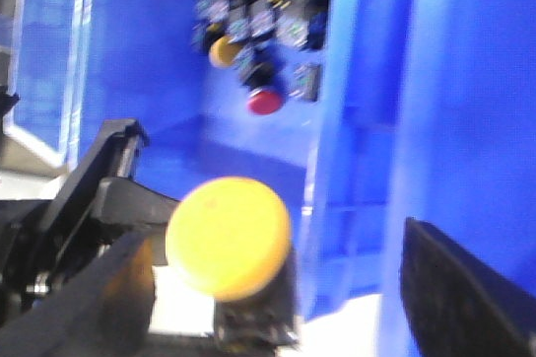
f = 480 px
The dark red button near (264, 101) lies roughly thirty-nine centimetres from the fingertips.
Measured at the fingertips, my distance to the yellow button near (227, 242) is three centimetres.
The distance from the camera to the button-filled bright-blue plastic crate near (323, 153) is twenty-four centimetres.
